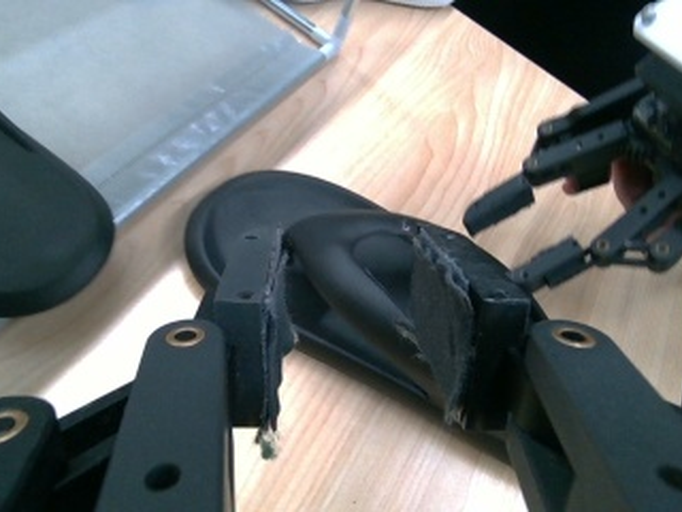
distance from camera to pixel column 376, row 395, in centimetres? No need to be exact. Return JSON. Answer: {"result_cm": 27}
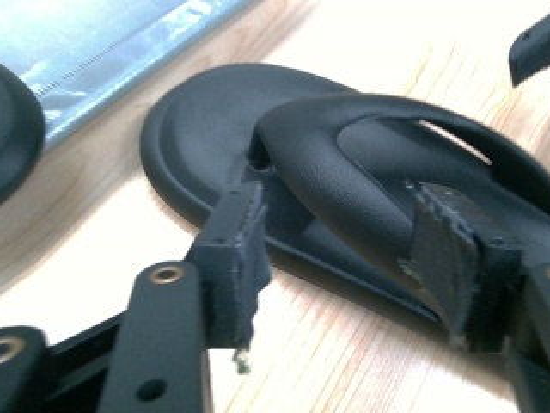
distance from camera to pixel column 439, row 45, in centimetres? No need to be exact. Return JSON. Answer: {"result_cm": 27}
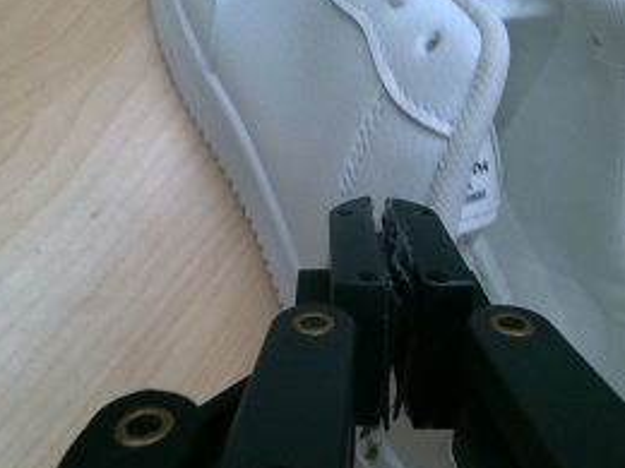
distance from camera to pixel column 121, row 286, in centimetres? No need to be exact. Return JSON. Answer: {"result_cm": 16}
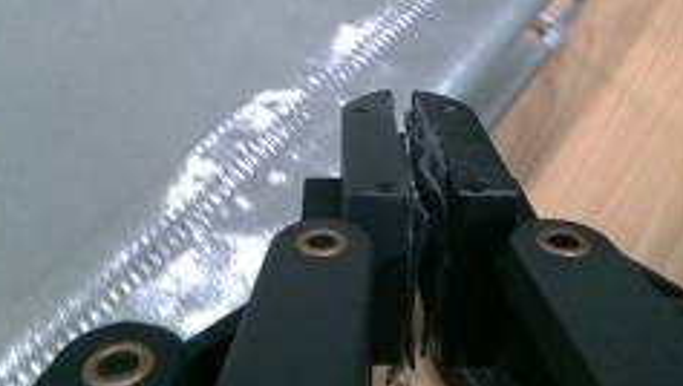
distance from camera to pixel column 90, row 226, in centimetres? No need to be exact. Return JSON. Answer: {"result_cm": 11}
